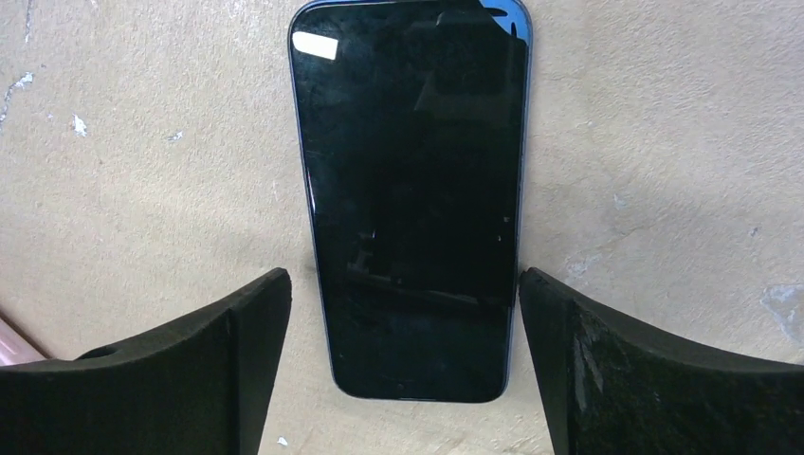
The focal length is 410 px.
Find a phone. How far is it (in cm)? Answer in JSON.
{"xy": [411, 66], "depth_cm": 12.4}
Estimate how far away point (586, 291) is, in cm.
15.2
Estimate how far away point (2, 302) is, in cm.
18.8
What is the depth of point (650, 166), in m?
0.131
